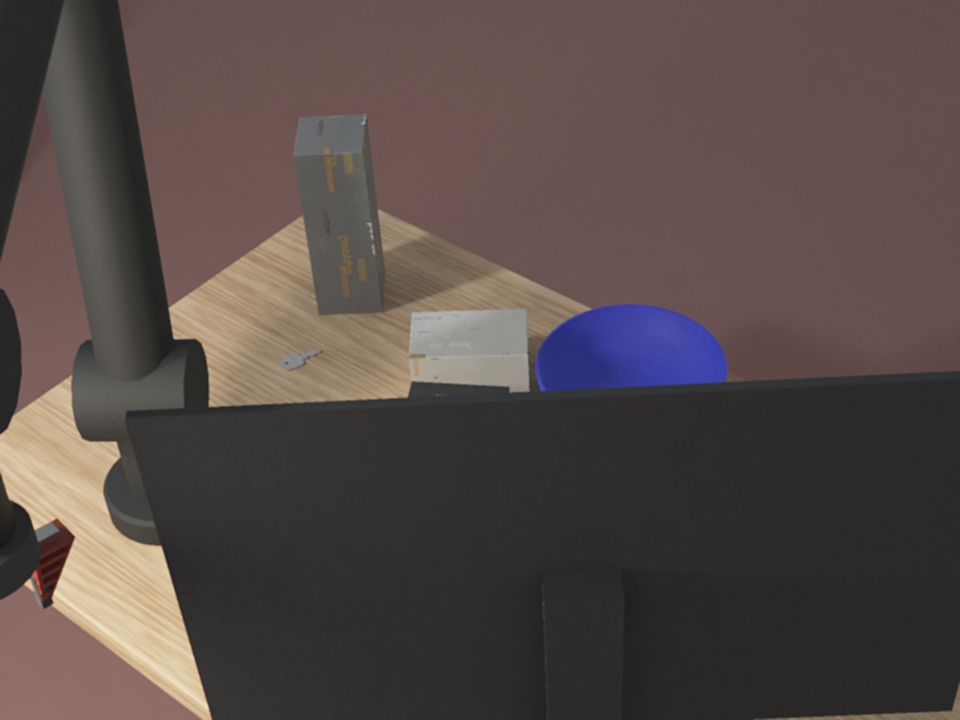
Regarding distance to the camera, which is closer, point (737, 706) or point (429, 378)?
point (737, 706)

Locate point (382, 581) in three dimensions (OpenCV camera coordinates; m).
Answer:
(-0.068, 0.155, 1.051)

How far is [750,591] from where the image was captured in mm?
1065

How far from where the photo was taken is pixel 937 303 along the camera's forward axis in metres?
2.645

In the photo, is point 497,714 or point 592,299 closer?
point 497,714

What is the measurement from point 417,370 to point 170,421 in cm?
62.5

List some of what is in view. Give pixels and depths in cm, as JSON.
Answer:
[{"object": "key", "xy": [297, 360], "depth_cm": 164.6}]

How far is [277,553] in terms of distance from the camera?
40.55 inches

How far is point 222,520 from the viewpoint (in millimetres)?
1007

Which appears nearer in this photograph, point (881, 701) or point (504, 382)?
point (881, 701)

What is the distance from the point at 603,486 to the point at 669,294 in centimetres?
174.2

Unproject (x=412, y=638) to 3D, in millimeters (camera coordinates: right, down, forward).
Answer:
(-49, 202, 1094)

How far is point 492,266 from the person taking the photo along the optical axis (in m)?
1.757

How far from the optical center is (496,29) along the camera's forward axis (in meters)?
3.437

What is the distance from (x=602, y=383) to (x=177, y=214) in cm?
158.1

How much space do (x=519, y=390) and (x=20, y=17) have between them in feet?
2.292

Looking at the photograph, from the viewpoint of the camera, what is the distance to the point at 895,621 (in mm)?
1090

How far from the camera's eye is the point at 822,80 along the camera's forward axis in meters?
3.205
